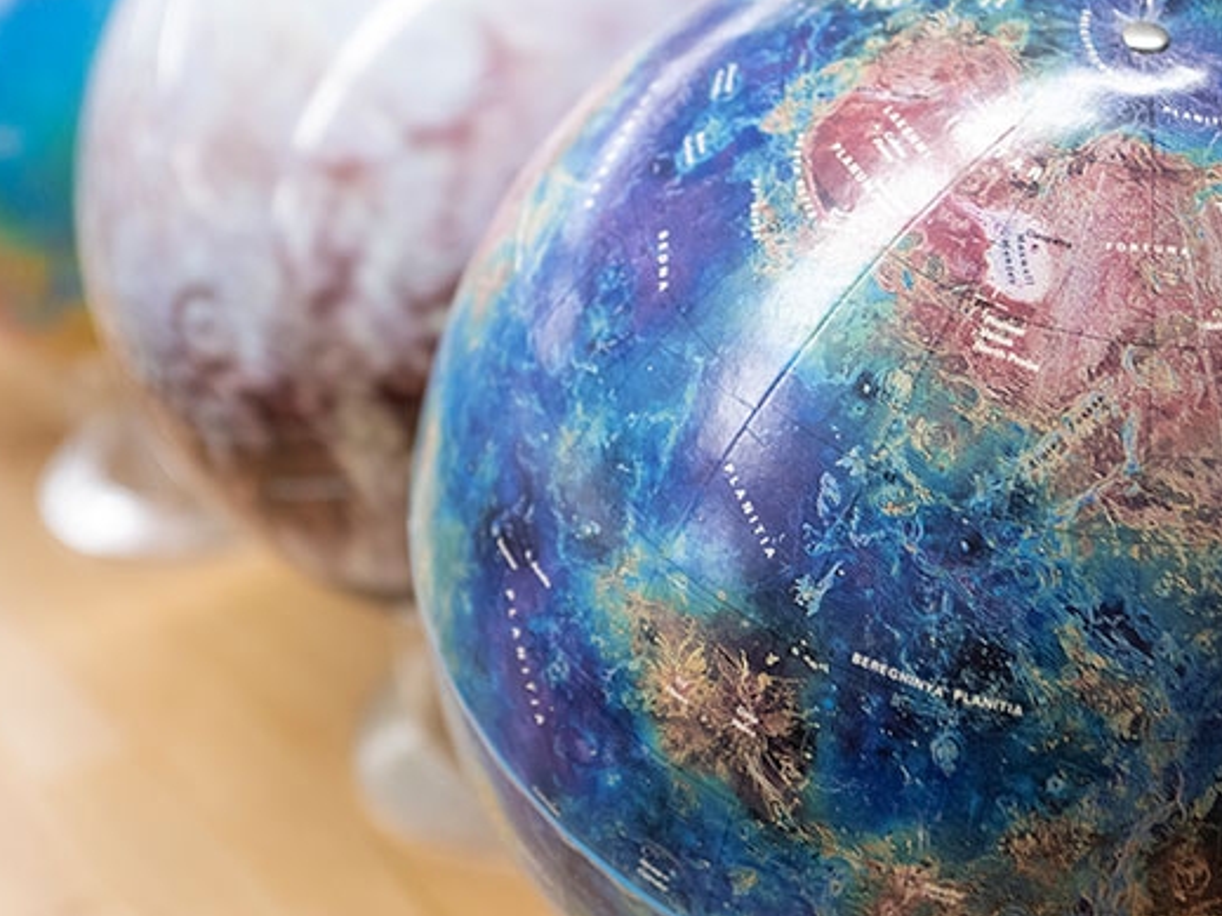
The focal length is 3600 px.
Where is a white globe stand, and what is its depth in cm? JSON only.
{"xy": [417, 761], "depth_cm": 134.6}
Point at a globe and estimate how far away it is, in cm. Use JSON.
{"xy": [389, 93], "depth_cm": 120.7}
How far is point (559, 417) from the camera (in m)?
1.03
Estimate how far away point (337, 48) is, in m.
1.22
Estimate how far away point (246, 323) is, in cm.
123.6
